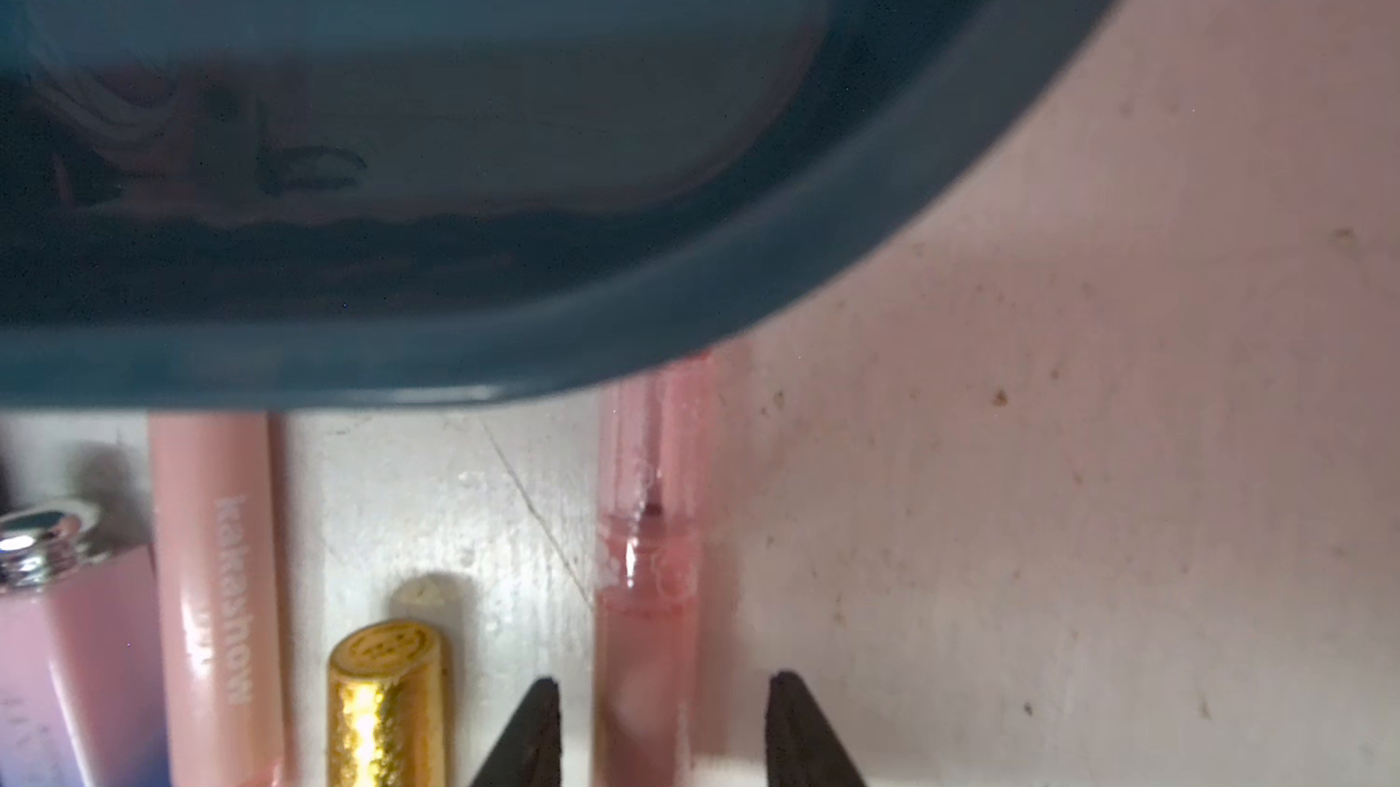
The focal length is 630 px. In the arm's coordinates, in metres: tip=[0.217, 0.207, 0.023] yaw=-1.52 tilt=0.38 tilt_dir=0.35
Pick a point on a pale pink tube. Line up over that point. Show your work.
Pale pink tube: pixel (207, 450)
Where the gripper would land: (693, 670)
Gap right in the image ≈ -0.080 m
Gap up in the image ≈ 0.034 m
Image right, in the arm's axes = (cos(yaw), sin(yaw)) = (cos(-1.52), sin(-1.52)) = (0.051, -0.999)
Image up, in the arm's axes = (-sin(yaw), cos(yaw)) = (0.999, 0.051)
Move = gap right × image right + gap up × image up = -0.080 × (0.051, -0.999) + 0.034 × (0.999, 0.051) = (0.030, 0.082) m
Goal = tip + move = (0.217, 0.207) + (0.030, 0.082) = (0.247, 0.289) m
Distance to move = √(0.030² + 0.082²) = 0.087 m
Lined up already (within 0.02 m)? 0.087 ≥ 0.02, so no
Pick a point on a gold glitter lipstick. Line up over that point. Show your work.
Gold glitter lipstick: pixel (387, 664)
Where the gripper would land: (693, 670)
Gap right in the image ≈ -0.051 m
Gap up in the image ≈ 0.001 m
Image right, in the arm's axes = (cos(yaw), sin(yaw)) = (cos(-1.52), sin(-1.52)) = (0.051, -0.999)
Image up, in the arm's axes = (-sin(yaw), cos(yaw)) = (0.999, 0.051)
Move = gap right × image right + gap up × image up = -0.051 × (0.051, -0.999) + 0.001 × (0.999, 0.051) = (-0.002, 0.051) m
Goal = tip + move = (0.217, 0.207) + (-0.002, 0.051) = (0.215, 0.258) m
Distance to move = √((-0.002)² + 0.051²) = 0.051 m
Lined up already (within 0.02 m)? 0.051 ≥ 0.02, so no
